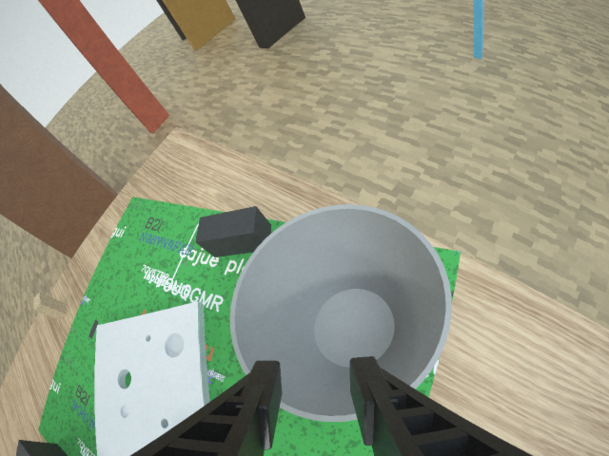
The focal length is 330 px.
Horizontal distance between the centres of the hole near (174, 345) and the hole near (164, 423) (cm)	8.4
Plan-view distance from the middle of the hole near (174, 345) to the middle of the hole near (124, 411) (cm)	10.4
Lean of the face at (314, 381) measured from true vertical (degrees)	28
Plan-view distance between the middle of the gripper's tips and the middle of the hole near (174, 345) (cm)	20.3
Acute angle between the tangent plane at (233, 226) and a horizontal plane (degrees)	0
